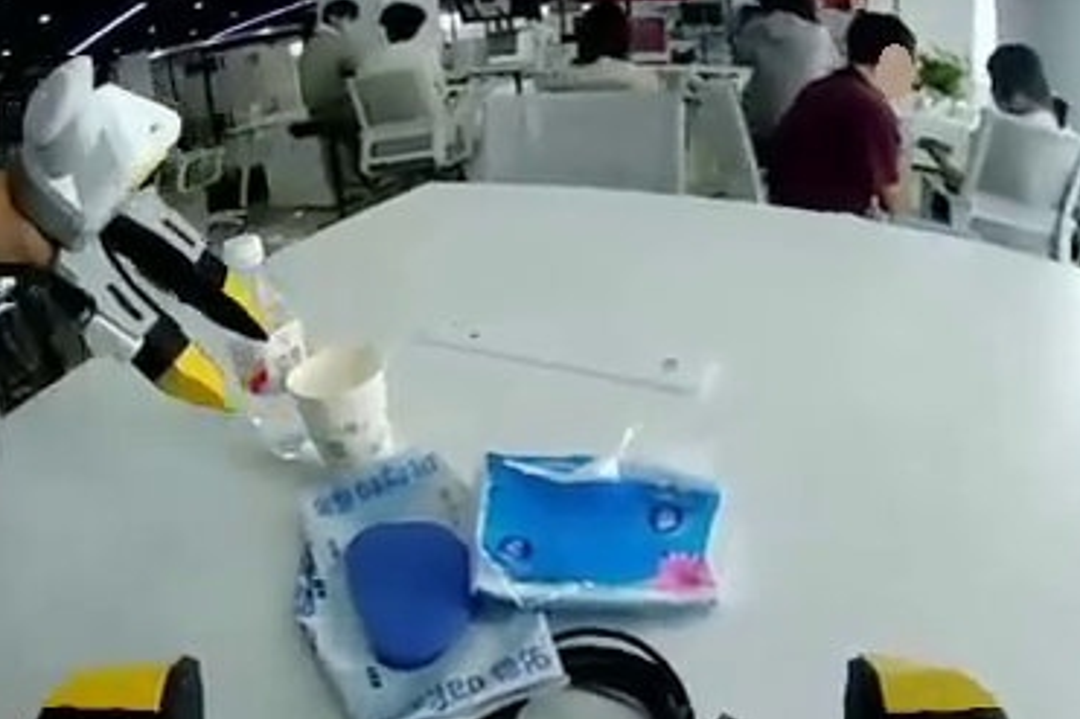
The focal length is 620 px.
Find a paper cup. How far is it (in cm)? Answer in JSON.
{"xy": [336, 388], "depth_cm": 44.8}
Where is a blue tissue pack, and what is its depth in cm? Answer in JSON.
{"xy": [577, 534], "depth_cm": 33.3}
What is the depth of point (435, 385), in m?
0.565
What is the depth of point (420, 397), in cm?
55.2
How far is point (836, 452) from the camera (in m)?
0.426
